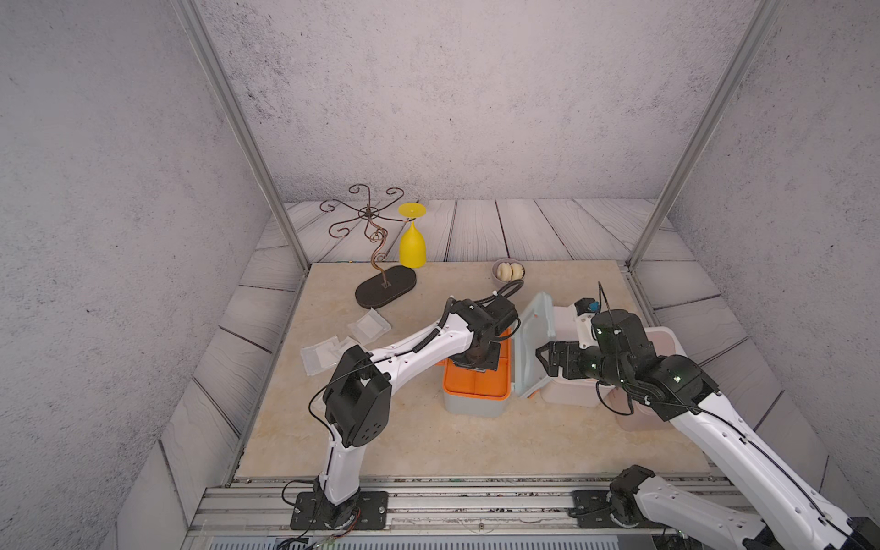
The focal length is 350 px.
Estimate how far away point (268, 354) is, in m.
1.044
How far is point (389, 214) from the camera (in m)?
0.925
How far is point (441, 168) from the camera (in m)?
1.001
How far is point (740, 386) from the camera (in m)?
0.820
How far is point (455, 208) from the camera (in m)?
1.105
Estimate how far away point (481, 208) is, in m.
1.103
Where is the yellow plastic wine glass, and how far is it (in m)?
(412, 243), 0.965 m
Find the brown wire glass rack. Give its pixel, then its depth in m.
(374, 288), 1.150 m
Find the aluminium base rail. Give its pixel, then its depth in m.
(458, 506), 0.762 m
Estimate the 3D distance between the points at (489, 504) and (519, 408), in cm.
23.4
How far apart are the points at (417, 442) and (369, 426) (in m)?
0.396
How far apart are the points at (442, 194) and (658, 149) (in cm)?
61.6
